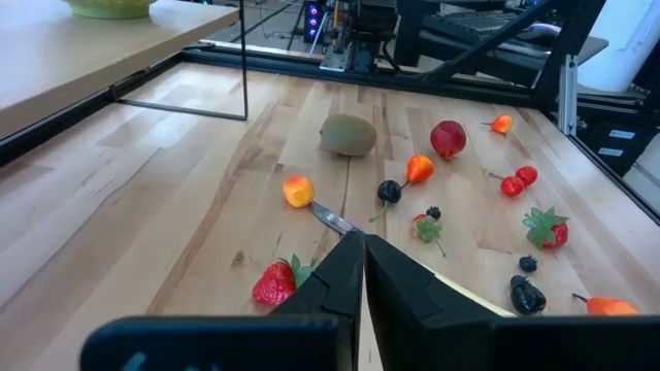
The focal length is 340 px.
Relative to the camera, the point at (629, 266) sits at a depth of 32.1 centimeters.
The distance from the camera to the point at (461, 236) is 33.2 centimeters.
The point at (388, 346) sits 7.8 centimeters from the camera.
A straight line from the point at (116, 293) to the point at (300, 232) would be 15.1 centimeters long.
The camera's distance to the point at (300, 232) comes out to 31.3 centimeters.
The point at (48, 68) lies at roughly 19.3 centimeters from the camera.
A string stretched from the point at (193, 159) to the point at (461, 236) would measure 31.0 centimeters.
